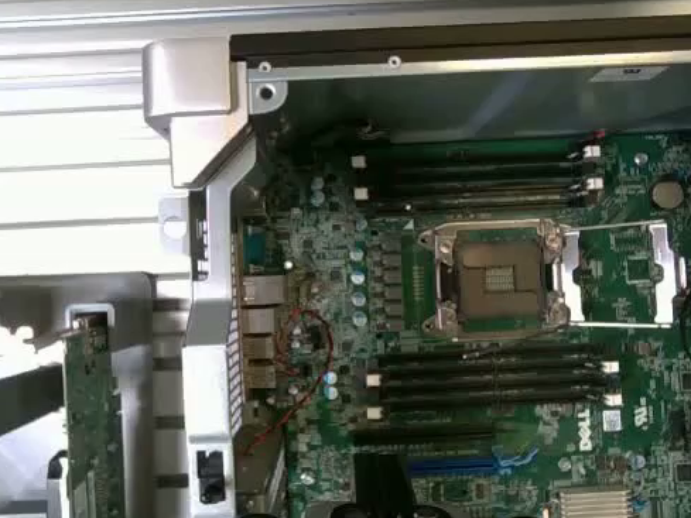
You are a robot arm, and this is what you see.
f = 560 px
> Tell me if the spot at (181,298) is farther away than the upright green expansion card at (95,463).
yes
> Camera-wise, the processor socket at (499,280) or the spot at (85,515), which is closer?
the spot at (85,515)
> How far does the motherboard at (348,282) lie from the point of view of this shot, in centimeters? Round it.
36 cm
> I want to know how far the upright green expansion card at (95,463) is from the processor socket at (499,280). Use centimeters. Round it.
27 cm
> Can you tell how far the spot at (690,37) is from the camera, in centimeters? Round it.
22 cm
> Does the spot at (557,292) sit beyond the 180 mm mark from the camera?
yes
